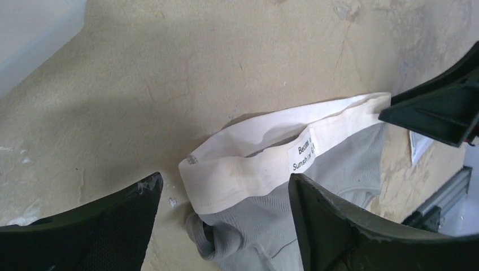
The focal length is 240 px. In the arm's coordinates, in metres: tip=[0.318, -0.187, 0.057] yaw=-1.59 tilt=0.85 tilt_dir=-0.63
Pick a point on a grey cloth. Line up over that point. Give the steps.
Grey cloth: pixel (243, 236)
Spot straight below the gripper: (217, 171)
Offset right in the picture ~ 0.027 m
Offset up in the picture ~ -0.061 m
Picture right, in the arm's axes = (cos(yaw), sin(yaw)) = (cos(-1.59), sin(-1.59)) = (-0.019, -1.000)
Picture up, in the arm's axes = (-sin(yaw), cos(yaw)) = (1.000, -0.019)
Move = offset right * picture right + offset up * picture up = 0.027 * (-0.019, -1.000) + (-0.061) * (1.000, -0.019) = (-0.062, -0.026) m
Target = tip + move = (0.318, -0.187) + (-0.062, -0.026) = (0.256, -0.213) m
Length of the move = sqrt((-0.062)**2 + (-0.026)**2) = 0.067 m
Lined up to begin with (within 0.02 m)? 0.067 >= 0.02, so no
